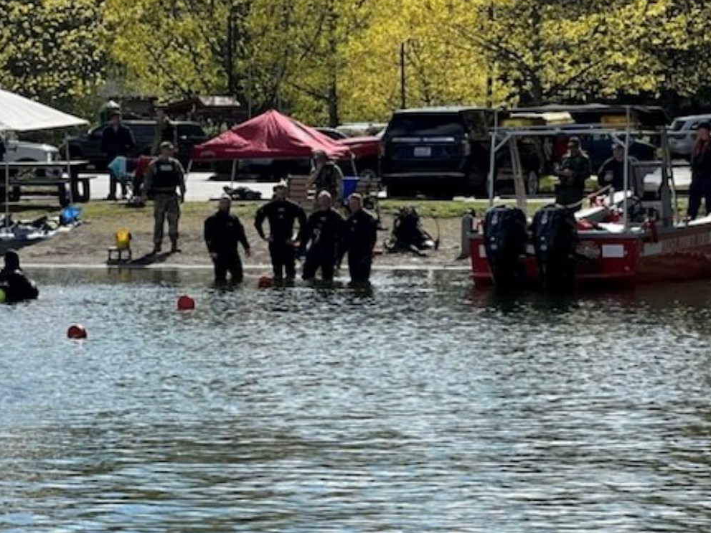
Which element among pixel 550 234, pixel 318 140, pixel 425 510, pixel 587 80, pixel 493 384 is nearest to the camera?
pixel 425 510

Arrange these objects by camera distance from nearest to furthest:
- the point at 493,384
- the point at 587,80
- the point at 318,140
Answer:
the point at 493,384
the point at 318,140
the point at 587,80

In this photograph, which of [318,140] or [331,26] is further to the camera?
[331,26]

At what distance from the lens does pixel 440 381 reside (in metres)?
24.8

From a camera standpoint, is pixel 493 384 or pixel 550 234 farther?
pixel 550 234

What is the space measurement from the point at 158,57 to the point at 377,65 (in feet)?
20.5

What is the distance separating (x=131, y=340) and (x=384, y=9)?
3694 cm

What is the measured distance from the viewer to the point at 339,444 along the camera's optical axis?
20586 millimetres

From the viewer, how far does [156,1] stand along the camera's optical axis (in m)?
64.9

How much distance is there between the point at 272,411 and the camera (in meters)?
22.7

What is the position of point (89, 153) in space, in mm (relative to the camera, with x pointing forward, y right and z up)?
(65751, -7509, 3199)

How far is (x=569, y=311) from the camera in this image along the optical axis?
106 ft

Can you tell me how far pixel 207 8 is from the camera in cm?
6489

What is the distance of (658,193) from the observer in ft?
141

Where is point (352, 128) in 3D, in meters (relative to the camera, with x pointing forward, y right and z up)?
(65.44, -0.08, 3.88)

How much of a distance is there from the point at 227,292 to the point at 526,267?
15.1 feet

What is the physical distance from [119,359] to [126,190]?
23347mm

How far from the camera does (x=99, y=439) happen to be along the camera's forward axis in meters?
20.8

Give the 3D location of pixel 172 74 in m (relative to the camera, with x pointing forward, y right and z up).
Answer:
(67.18, -5.27, 5.52)

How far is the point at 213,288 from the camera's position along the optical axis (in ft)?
120

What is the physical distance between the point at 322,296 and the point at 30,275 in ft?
21.9

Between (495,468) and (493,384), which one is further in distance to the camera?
(493,384)

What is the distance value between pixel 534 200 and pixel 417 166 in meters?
2.95
